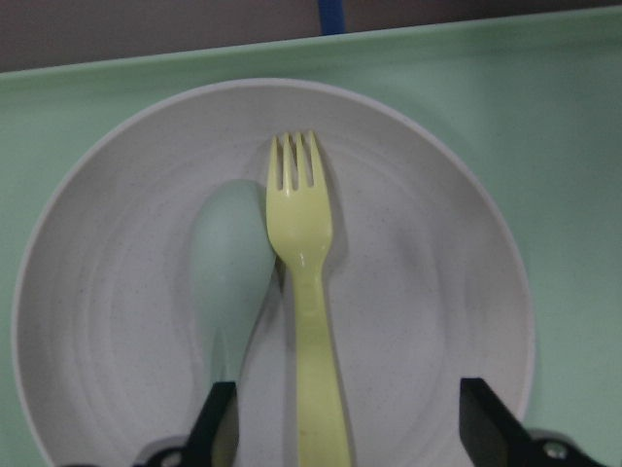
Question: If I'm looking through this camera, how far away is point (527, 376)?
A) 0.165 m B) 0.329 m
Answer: A

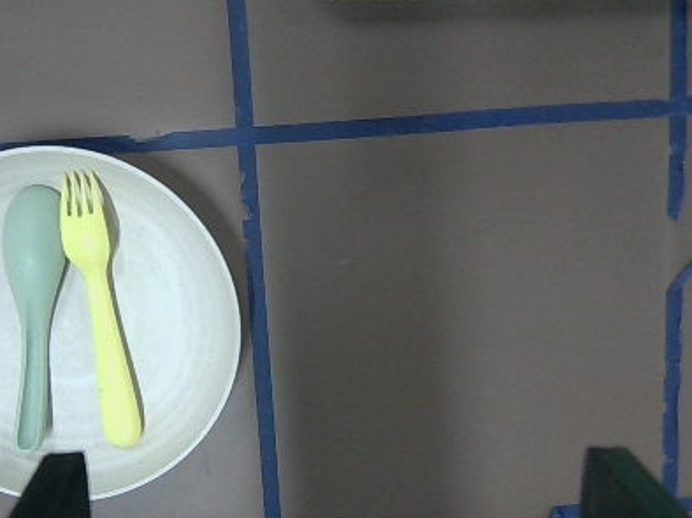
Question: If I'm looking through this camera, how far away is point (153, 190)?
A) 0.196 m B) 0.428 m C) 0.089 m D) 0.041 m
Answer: B

